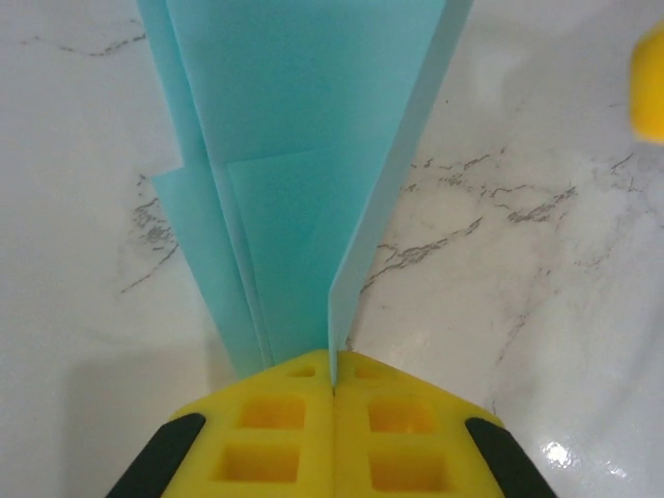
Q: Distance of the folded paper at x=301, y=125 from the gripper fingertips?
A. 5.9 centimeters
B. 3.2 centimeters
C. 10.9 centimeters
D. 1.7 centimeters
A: A. 5.9 centimeters
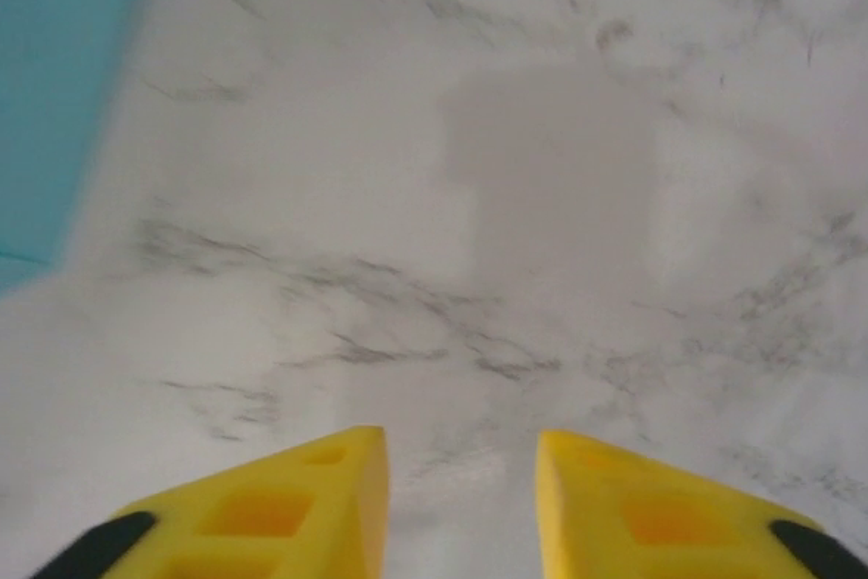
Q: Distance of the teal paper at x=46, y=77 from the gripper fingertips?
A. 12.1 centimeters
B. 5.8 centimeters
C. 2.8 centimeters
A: A. 12.1 centimeters
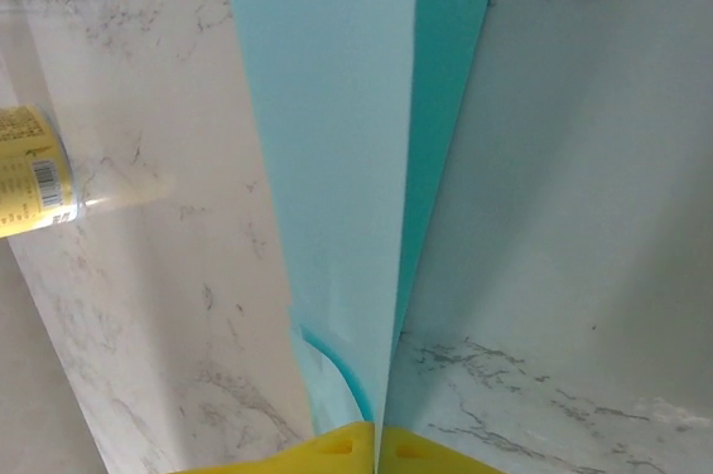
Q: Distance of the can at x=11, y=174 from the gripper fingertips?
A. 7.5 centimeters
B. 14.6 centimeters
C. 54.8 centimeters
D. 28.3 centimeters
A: D. 28.3 centimeters
